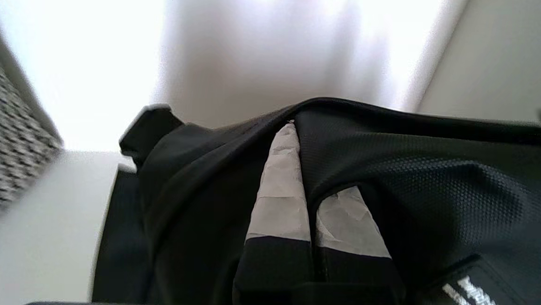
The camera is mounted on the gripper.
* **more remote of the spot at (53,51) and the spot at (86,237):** spot at (86,237)
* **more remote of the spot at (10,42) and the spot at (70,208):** spot at (70,208)
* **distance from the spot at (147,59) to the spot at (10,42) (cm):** 12.9
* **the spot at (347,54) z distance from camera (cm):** 37.0
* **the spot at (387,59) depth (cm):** 38.1
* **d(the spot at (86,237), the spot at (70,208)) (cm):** 5.6
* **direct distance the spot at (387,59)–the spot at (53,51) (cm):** 38.1
